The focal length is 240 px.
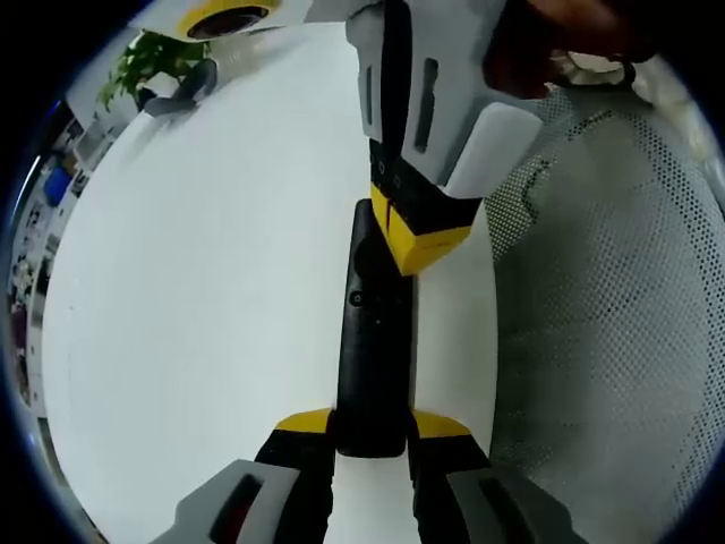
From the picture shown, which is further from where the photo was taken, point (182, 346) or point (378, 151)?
point (182, 346)

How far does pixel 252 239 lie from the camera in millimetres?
161

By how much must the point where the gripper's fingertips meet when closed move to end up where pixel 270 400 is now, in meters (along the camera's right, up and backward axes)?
(-0.062, -0.018, -0.004)

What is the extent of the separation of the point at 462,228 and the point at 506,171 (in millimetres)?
35

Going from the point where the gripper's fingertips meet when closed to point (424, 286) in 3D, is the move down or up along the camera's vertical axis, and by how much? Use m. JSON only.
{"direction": "up", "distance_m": 0.053}

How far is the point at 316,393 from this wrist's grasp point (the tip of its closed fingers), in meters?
0.034

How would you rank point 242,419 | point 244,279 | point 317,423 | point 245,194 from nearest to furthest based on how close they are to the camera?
point 317,423 → point 242,419 → point 244,279 → point 245,194

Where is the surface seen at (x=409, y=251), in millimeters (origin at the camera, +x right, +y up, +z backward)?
(14, 15, -92)

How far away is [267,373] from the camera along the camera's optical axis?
134 millimetres

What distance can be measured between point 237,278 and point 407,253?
125 millimetres

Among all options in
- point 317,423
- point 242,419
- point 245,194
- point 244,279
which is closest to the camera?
point 317,423

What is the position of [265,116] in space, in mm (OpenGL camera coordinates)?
(-133, 214, -213)

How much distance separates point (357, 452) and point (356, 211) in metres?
0.148

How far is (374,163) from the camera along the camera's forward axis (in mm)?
103

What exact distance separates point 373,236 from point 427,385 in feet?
0.317

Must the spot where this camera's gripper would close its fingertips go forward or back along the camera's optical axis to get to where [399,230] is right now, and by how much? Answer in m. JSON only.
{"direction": "back", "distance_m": 0.028}

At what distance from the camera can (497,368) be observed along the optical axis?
5.27 inches

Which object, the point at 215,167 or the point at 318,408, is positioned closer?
the point at 318,408

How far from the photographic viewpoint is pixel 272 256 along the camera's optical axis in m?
0.156

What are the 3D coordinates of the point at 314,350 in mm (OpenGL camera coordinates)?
(-36, -36, -138)

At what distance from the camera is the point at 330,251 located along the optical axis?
15.7cm

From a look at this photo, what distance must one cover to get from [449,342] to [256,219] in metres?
0.165

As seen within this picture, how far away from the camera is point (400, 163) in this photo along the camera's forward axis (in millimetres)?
80

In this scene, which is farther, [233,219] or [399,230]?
[233,219]

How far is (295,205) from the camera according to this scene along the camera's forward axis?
0.168 metres

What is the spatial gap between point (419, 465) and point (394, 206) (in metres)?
0.098

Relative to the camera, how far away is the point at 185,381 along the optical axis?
129mm
